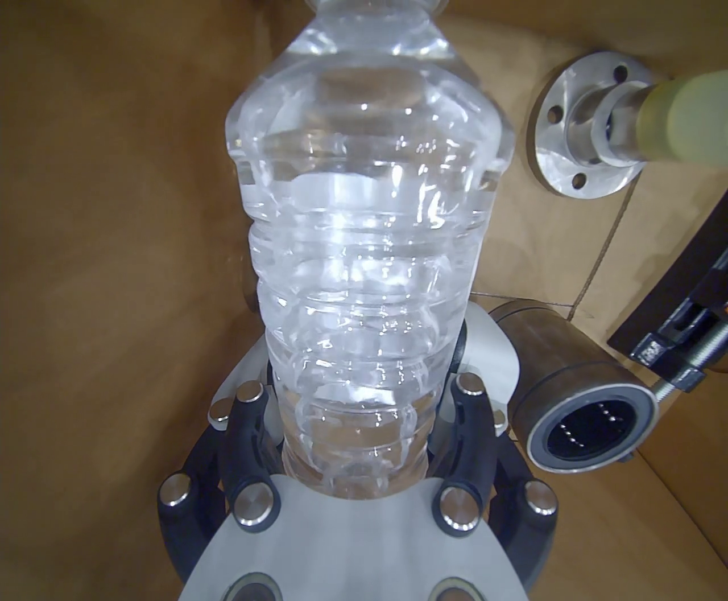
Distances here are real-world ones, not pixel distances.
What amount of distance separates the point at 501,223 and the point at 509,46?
7.7 centimetres

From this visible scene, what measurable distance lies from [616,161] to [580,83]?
37mm

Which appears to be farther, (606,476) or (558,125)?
(606,476)

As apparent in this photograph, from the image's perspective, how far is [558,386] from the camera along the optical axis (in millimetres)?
110

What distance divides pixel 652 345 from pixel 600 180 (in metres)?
0.10

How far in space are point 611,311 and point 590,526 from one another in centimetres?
12.6

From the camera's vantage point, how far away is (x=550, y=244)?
0.14m

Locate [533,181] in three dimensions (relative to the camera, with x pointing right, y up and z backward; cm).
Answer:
(8.6, 6.0, -12.8)

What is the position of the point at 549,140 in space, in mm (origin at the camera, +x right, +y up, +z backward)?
(85, 72, -113)

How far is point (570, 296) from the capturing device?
6.01 inches

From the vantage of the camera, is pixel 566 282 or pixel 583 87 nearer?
pixel 583 87

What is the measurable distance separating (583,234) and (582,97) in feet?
0.21

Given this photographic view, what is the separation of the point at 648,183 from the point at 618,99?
0.06 m

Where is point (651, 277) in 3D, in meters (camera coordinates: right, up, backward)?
(0.166, 0.016, -0.143)

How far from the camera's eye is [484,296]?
15.8 cm

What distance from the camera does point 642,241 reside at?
5.31 inches

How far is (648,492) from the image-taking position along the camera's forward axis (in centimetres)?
16.7

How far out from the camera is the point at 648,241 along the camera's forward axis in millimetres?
134

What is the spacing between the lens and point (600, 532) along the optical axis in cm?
14.6

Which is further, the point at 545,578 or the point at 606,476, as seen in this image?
the point at 606,476

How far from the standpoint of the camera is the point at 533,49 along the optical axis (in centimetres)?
10.3
